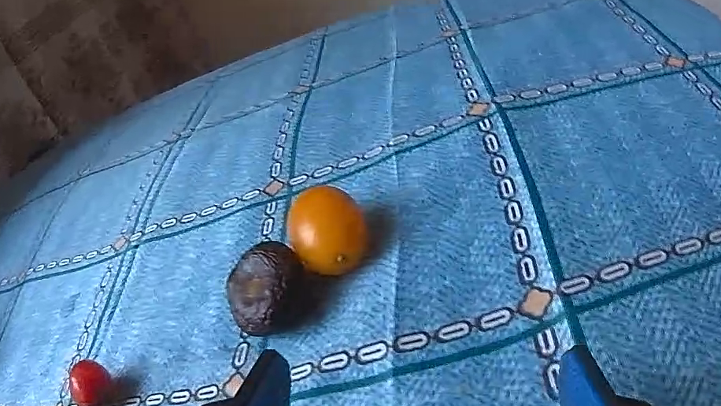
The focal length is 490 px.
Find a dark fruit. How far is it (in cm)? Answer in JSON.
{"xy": [262, 289], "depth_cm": 18.9}
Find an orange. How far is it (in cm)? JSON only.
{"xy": [325, 230], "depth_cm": 19.9}
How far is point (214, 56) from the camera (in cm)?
108.2
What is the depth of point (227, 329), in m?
0.208
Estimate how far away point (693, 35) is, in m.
0.269
